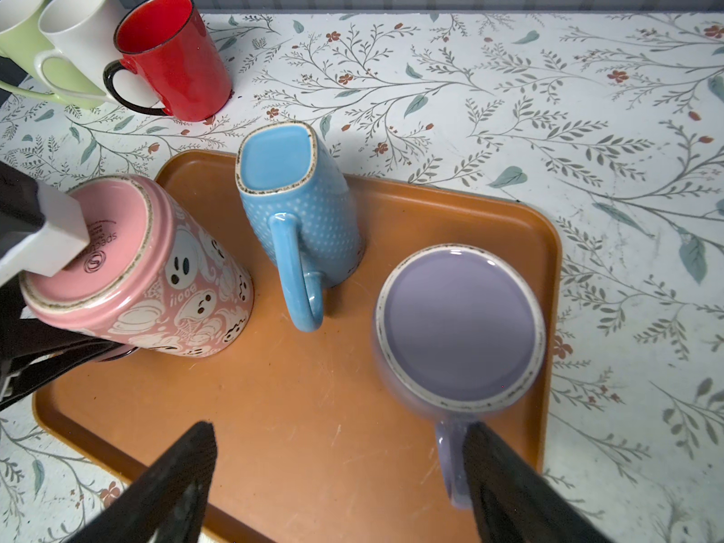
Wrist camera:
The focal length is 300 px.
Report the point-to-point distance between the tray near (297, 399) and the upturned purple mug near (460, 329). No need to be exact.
roughly 137 millimeters
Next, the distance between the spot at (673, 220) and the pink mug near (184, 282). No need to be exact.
roughly 340 millimeters
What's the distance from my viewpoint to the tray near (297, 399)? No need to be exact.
roughly 223 millimeters
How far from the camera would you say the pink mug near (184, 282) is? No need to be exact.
roughly 169 millimeters
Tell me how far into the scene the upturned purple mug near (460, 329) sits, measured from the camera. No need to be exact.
roughly 146 millimeters
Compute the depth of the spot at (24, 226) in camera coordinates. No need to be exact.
roughly 114 millimeters
